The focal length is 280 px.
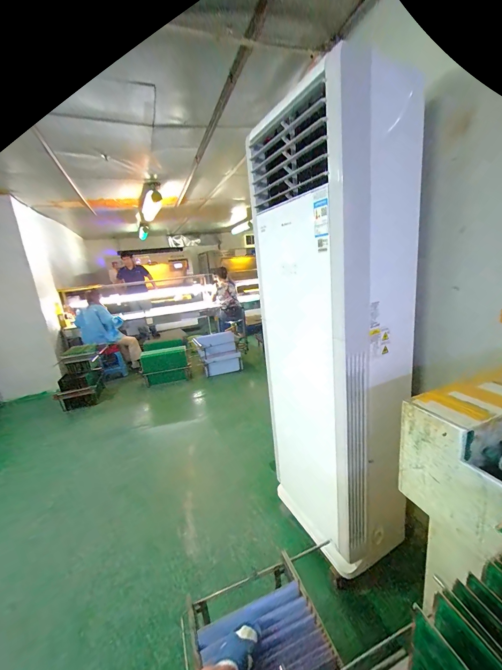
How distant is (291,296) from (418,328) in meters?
0.59

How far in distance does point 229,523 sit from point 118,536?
62.4 centimetres

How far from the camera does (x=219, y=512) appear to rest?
169.6 cm

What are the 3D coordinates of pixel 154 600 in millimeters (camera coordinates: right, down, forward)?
(-432, 1191, 1245)

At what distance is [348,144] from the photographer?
2.762 feet

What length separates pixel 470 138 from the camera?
979 millimetres

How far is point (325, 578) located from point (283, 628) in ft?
1.58

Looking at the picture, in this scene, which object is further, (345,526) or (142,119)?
(142,119)

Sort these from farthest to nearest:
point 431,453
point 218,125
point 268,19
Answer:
1. point 218,125
2. point 268,19
3. point 431,453

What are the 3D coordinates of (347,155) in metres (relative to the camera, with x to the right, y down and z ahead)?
(0.296, -0.550, 0.849)

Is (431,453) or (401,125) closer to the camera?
(431,453)

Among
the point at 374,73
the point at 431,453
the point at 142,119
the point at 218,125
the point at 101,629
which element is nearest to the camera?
the point at 431,453

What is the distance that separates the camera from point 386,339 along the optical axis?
1.04 metres

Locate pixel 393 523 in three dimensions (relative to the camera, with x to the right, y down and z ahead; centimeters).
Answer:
(66.4, 87.9, 129.7)

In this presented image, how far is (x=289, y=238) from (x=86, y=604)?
72.40 inches

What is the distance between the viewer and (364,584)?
4.362ft

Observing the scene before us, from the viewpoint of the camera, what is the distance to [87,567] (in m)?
1.41

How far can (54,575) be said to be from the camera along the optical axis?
1.41m

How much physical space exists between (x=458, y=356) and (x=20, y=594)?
7.477ft

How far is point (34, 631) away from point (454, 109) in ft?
8.69

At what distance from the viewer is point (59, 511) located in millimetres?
1782

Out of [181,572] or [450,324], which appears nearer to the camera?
[450,324]

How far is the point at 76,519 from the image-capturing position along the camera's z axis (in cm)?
170.4
